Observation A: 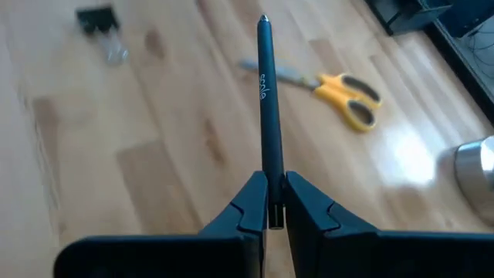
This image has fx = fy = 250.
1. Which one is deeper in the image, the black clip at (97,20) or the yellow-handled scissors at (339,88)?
the yellow-handled scissors
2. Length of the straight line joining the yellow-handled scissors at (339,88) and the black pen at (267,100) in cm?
22.1 cm
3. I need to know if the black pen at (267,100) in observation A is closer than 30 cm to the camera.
yes
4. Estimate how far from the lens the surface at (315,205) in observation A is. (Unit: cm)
7.4 cm
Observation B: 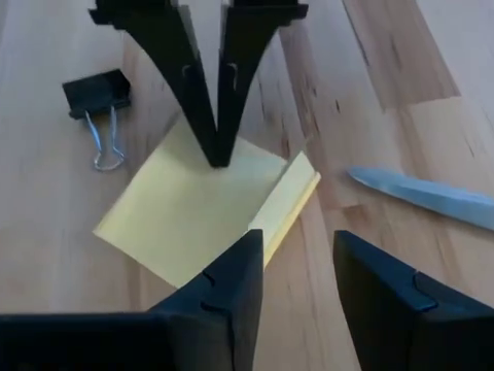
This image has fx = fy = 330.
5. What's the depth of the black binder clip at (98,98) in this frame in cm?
19.1 cm
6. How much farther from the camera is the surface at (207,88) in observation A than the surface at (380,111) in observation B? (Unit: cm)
8.3 cm
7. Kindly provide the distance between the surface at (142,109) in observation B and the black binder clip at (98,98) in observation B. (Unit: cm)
2.4 cm
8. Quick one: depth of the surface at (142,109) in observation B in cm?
19.5 cm
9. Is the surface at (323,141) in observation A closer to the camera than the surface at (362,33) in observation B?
no
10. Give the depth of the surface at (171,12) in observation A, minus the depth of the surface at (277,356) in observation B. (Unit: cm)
14.3 cm
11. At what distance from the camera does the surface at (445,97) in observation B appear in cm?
17.0 cm
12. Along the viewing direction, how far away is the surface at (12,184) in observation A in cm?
17.3 cm
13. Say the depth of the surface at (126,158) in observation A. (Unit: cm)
20.5 cm
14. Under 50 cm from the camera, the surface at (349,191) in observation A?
yes
